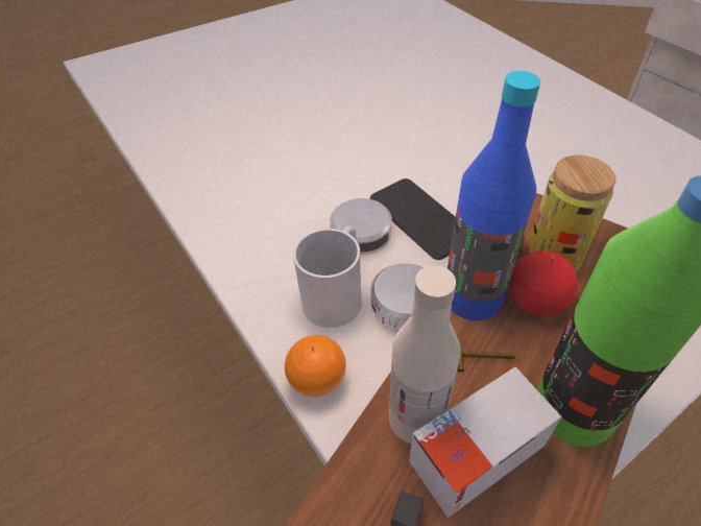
[INFO] distance camera to the surface at column 273, row 348 (millimeters): 627
[INFO] the block at column 407, row 510 depth (from camera) (millimeters): 479
[INFO] farther from viewpoint the bottle at column 637, row 312 vs the phone at column 418, row 216: phone
[INFO] depth reading for the surface at column 554, row 454 (millimeters): 525
[INFO] camera-to-can at column 365, row 222 distance (millimeters): 710
[INFO] farther of the surface at column 421, row 372 and the surface at column 659, row 391: surface at column 659, row 391
[INFO] farther one between the surface at column 553, row 379 and the surface at column 301, row 273: surface at column 301, row 273
[INFO] real distance the surface at column 501, row 354 to the phone at column 418, row 216 (millimeters): 245
